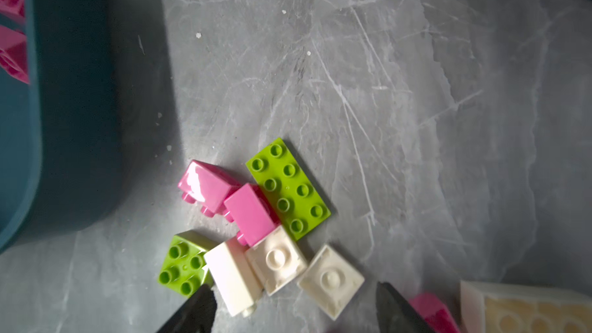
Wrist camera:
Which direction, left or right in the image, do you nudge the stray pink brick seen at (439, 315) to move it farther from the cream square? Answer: right
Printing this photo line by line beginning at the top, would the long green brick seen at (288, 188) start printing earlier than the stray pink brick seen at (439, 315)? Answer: yes
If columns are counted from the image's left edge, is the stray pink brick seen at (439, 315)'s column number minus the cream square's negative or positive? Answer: positive
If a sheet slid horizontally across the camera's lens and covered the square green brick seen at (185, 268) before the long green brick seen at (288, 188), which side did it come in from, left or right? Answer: left
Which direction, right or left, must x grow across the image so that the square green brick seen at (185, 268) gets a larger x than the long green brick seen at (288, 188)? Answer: left
